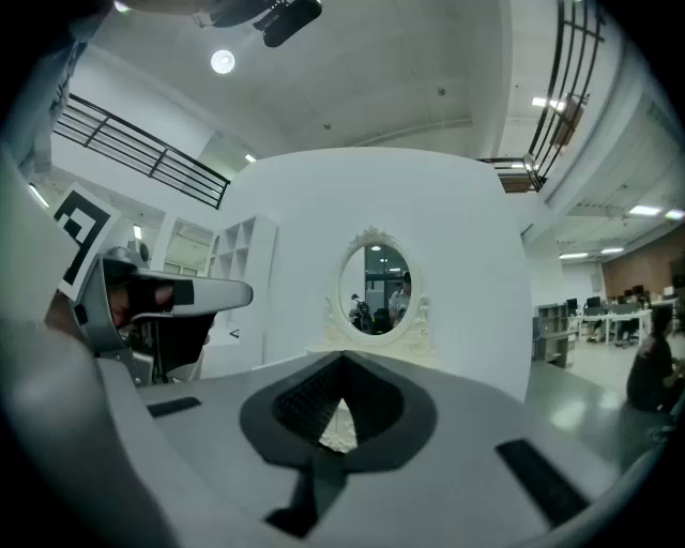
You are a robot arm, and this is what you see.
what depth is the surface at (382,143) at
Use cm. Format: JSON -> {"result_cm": 374}
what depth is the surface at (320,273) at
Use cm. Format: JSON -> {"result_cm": 115}
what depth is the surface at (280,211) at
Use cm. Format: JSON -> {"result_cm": 157}
